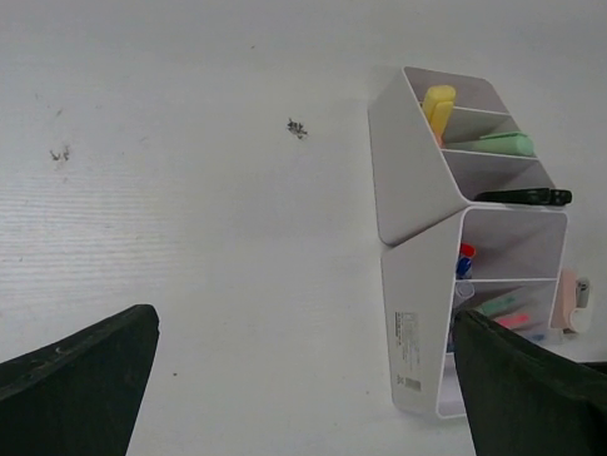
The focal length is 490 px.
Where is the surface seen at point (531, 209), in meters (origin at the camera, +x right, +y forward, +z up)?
(0.163, 0.345, 0.013)

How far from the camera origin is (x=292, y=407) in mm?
390

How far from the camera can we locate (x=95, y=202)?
38.8cm

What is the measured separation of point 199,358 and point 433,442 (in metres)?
0.219

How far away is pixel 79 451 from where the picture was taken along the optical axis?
10.2 cm

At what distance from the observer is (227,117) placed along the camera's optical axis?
0.440 meters

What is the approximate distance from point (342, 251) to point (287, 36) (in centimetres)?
21.3

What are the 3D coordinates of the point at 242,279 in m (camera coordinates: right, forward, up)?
(-0.050, 0.406, -0.043)

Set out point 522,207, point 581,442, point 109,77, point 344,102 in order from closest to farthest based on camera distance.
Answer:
1. point 581,442
2. point 522,207
3. point 109,77
4. point 344,102

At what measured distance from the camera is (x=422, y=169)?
14.88 inches

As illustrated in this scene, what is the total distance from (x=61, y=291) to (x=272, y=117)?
0.750ft

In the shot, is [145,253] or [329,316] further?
[329,316]

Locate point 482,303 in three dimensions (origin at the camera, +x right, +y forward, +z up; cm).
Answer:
(14.8, 39.6, -6.3)

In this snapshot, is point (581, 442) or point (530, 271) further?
point (530, 271)

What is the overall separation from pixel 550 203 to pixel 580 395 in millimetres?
302

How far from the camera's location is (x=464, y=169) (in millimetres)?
389

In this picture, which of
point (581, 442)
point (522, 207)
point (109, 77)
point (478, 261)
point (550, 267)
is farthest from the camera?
point (478, 261)

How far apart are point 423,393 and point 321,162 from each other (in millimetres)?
222

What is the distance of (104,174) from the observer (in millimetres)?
396

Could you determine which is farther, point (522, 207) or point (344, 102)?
point (344, 102)

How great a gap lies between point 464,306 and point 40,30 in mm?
412

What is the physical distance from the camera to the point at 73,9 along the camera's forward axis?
0.424 metres

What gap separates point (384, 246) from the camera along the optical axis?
0.453m
